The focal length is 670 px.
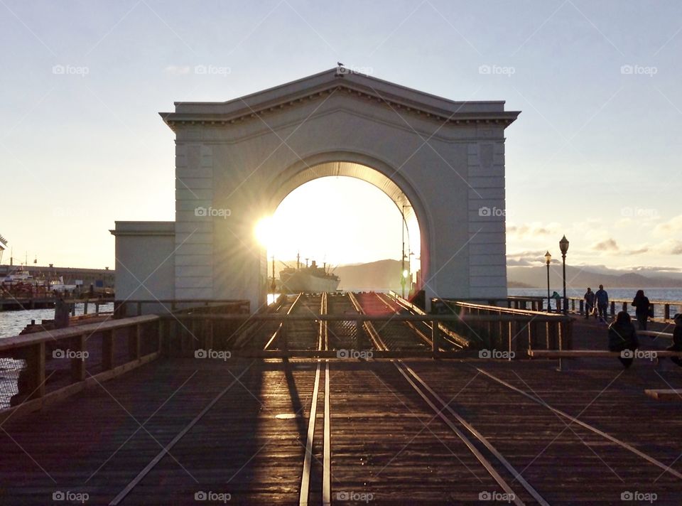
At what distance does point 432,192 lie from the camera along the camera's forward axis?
34.2 meters

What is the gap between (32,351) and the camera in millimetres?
9586

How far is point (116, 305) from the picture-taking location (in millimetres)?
30906

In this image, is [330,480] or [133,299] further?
[133,299]

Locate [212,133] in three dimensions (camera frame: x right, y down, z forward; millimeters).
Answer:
(-6519, -6052, 33875)

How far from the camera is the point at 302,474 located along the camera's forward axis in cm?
661

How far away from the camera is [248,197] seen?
3388 centimetres

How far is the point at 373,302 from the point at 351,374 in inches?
1328

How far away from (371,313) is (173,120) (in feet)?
45.8

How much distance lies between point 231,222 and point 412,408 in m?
24.9

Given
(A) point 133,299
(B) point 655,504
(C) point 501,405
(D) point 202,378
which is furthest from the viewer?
(A) point 133,299

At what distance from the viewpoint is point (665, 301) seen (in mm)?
28906

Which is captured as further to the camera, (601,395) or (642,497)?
(601,395)

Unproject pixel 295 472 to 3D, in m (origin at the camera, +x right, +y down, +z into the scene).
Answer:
(-0.45, 2.20, 6.73)

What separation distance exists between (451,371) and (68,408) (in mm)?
7623

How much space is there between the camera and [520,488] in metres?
6.18

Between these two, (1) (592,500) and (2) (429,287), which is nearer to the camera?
(1) (592,500)

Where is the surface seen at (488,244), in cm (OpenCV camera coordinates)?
(743, -41, 3375)

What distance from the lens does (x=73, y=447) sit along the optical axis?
7777 mm

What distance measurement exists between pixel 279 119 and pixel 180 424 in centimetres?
2699

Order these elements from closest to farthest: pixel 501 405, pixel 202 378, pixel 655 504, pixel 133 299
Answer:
pixel 655 504 → pixel 501 405 → pixel 202 378 → pixel 133 299

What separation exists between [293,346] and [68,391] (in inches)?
455

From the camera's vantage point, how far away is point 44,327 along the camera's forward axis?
22.7 meters
